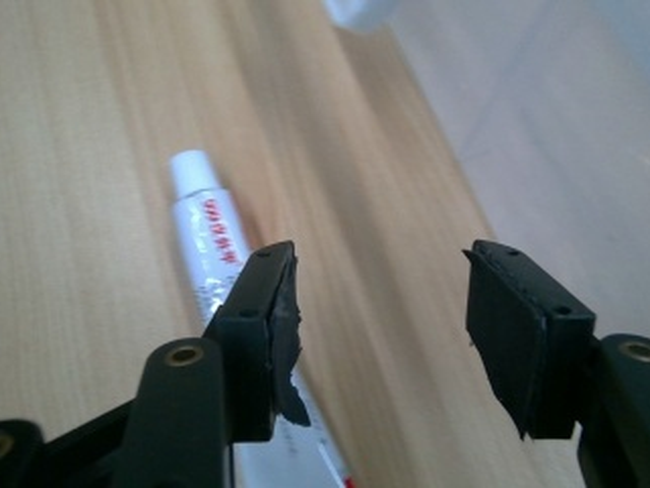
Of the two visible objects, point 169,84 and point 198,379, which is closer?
point 198,379

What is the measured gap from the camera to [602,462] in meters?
0.063

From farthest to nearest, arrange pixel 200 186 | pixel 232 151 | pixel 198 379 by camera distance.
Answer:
pixel 232 151 → pixel 200 186 → pixel 198 379

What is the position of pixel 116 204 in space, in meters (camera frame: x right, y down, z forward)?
(-0.075, -0.014, 0.163)

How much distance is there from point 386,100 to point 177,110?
8.3 centimetres

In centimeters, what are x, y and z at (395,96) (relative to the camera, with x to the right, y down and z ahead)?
(2.9, -6.0, 17.8)

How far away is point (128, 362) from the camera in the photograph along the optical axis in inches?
5.74

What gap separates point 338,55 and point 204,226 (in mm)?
97

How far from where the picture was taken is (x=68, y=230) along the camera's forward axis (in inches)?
6.29

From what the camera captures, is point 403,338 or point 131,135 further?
point 131,135

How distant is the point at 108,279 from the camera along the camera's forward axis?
154mm

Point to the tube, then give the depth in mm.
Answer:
[212,238], 134 mm

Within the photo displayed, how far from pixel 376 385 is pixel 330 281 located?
0.124 feet

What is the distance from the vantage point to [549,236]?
0.159m

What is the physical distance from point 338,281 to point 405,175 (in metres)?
0.049

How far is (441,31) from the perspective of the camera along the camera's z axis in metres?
0.188

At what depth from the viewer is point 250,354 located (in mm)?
72

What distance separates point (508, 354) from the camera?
0.079 meters
